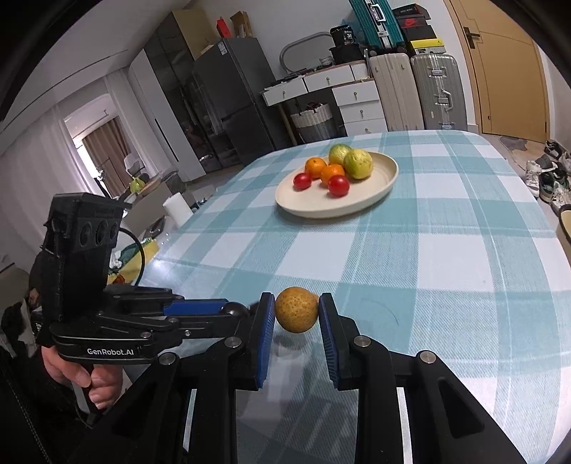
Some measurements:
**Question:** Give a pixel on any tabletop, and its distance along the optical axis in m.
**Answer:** <446, 257>, 0.2 m

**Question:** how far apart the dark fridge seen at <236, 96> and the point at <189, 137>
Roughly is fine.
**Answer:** ~1.3 m

